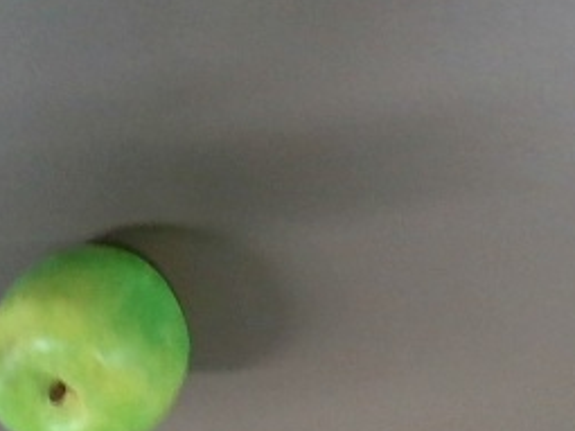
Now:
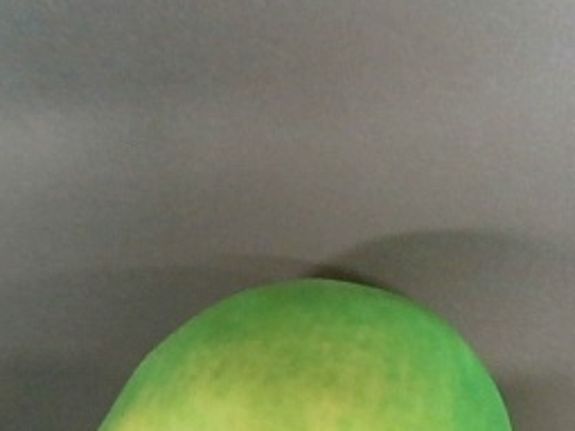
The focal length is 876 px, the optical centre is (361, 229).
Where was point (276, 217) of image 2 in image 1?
[77, 202]
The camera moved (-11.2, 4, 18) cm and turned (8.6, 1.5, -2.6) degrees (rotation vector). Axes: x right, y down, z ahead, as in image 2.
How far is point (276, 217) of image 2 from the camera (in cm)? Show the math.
Same point in image 1: (77, 202)
Lens distortion: small
Corrected for the turn = (77, 202) rotated by (-8.6, -1.5, 2.6) degrees = (48, 321)
Shift in x = 48 - 276 = -228 px
Pixels from centre = 48 - 361 = -313 px
Depth = (focal length × move right - pixels from centre × move ahead) / shift = (876 × (-11.2) - (-313) × 18) / (-228) = (-9811.2 - (-5634)) / (-228) = -4177.2 / (-228) = 18.3 cm
